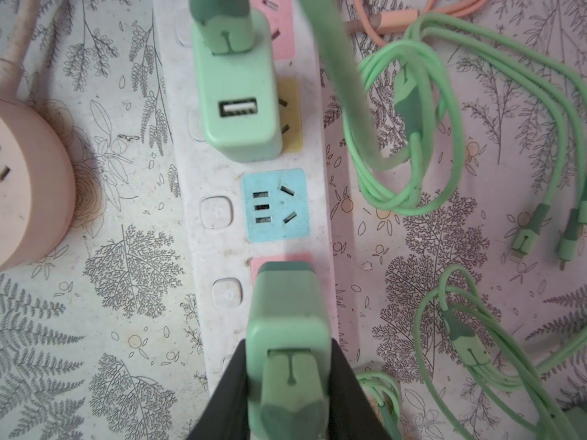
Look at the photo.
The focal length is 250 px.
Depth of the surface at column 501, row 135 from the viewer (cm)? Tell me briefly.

Somewhere near 16.1 cm.

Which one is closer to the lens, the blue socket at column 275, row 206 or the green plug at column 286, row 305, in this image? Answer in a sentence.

That would be the green plug.

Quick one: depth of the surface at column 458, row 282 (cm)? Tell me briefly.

17.4 cm, roughly.

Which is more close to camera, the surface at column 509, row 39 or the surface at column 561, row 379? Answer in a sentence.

The surface at column 509, row 39 is nearer.

